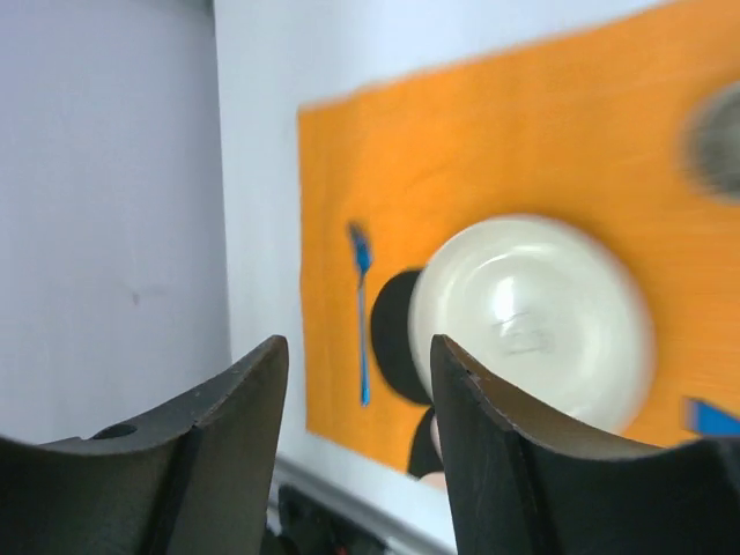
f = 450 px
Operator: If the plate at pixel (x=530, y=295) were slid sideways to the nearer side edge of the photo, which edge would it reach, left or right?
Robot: right
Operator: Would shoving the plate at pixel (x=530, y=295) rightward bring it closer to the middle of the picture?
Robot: no
